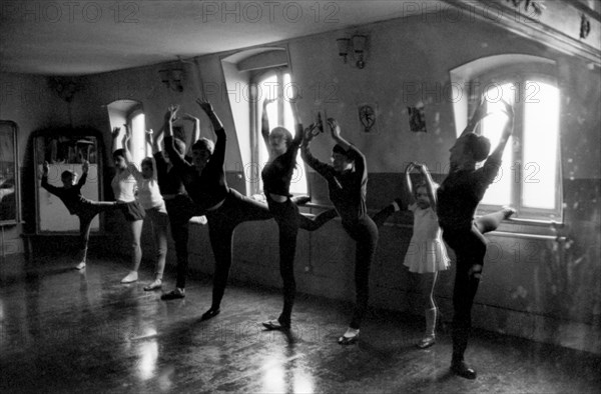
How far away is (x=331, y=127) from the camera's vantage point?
4797 millimetres

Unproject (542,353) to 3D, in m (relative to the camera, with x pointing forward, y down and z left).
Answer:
(4.79, 1.33, -2.05)

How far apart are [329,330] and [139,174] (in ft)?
10.4

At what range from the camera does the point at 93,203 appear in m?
8.03

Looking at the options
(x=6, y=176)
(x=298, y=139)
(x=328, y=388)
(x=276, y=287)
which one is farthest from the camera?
(x=6, y=176)

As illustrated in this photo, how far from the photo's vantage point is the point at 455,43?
203 inches

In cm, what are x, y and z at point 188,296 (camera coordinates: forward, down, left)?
(680, 120, 135)

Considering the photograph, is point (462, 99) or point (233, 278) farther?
point (233, 278)

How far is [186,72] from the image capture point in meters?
8.09

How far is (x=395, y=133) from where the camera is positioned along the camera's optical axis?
19.3 ft

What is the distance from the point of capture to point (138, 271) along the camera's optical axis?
26.8ft

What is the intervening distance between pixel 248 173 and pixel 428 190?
356 cm

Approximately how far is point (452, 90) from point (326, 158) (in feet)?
5.92

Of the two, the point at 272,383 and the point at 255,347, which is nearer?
the point at 272,383

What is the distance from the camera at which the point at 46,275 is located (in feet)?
25.8

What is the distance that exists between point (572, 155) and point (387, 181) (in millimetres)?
1892

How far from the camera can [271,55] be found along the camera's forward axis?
716 cm

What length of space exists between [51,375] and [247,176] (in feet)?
13.1

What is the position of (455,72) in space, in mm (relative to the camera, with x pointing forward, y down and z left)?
(5320, -1177, -1461)

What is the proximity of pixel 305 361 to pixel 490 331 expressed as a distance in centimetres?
190

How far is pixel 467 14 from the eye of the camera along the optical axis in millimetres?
3352

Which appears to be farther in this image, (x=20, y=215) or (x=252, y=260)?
(x=20, y=215)

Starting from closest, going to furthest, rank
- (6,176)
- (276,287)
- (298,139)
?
(298,139)
(276,287)
(6,176)
